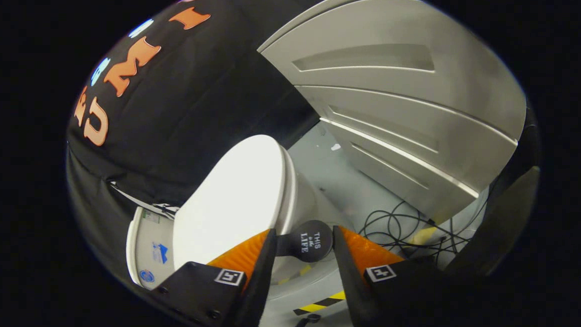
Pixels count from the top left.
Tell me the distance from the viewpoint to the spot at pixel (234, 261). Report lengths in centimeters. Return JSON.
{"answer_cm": 8.1}
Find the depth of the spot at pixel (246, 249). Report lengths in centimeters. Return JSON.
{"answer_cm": 9.8}
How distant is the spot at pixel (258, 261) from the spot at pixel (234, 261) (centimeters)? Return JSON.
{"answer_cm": 1.6}
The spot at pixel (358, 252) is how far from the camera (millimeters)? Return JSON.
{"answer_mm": 84}
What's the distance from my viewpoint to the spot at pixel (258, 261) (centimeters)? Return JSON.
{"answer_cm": 8.4}
